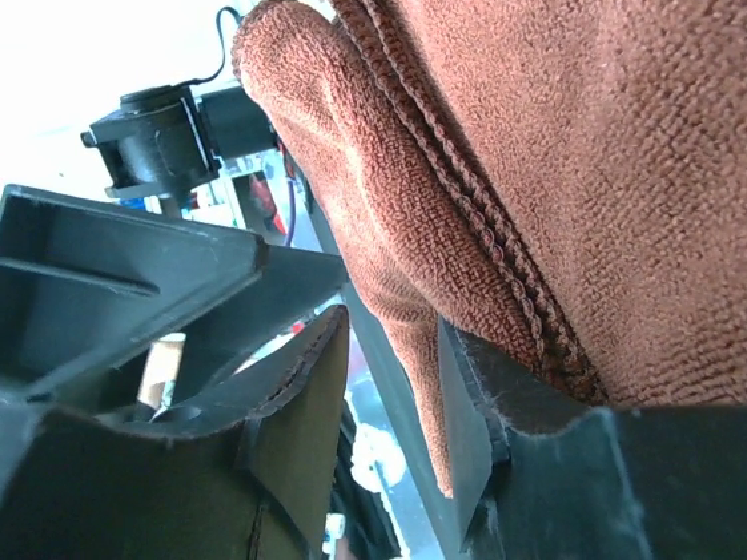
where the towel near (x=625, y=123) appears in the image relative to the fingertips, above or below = above
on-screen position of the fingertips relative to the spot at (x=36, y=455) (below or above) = above
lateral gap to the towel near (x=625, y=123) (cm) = 3.9 to the right
